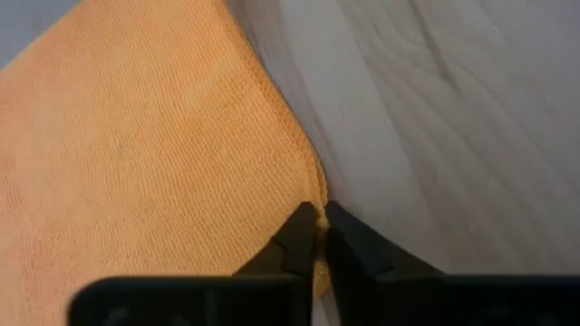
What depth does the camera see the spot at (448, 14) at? roughly 10.7 centimeters
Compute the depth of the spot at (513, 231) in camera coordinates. roughly 9.0 centimeters
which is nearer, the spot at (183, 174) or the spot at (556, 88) the spot at (556, 88)
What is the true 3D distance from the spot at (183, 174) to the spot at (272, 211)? roughly 4.6 centimeters
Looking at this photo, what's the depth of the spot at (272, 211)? roughly 11.6 centimeters
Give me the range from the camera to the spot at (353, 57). roughly 11.6 centimeters
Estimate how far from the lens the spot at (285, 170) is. roughly 11.7 centimeters
